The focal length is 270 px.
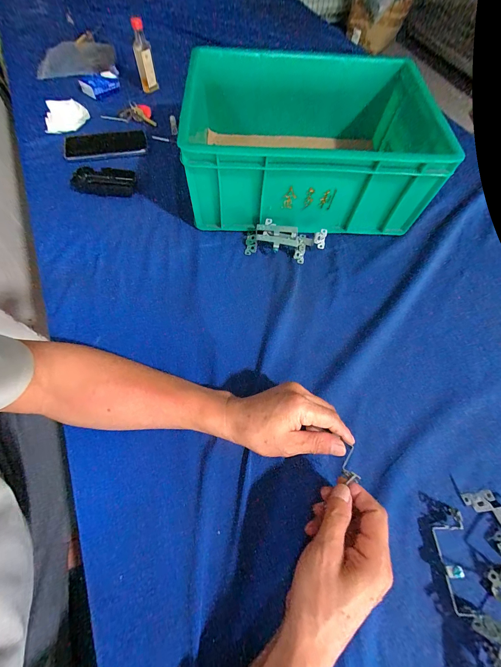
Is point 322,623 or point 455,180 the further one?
point 455,180

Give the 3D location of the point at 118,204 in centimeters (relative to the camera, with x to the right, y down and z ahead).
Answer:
(-24.3, -23.8, 49.7)

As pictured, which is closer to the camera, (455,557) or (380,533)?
(380,533)

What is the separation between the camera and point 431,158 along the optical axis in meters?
0.375

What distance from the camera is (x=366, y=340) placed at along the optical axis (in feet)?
1.315

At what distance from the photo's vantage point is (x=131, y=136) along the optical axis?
0.568 metres

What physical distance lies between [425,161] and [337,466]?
0.427m

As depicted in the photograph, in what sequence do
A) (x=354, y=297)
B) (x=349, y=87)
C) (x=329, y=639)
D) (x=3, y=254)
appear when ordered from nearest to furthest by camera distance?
(x=329, y=639), (x=354, y=297), (x=349, y=87), (x=3, y=254)

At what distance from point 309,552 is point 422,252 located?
48.5 cm

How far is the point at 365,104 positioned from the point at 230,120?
27.4 centimetres

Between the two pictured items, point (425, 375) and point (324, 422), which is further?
point (425, 375)

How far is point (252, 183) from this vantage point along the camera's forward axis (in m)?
0.409

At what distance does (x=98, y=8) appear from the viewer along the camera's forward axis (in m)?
0.894

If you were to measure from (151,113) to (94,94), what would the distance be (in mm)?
137

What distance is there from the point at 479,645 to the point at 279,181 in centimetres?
57.8

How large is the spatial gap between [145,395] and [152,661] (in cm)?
25.3

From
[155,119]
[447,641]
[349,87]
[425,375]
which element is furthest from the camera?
[155,119]

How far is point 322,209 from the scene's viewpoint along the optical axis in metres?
0.452

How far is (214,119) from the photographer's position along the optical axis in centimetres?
54.7

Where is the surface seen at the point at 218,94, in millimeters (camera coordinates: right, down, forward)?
(-59, -441, 497)

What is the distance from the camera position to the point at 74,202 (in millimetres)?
497

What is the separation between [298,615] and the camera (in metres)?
0.220

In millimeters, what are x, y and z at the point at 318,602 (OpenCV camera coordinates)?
(54, 215, 215)
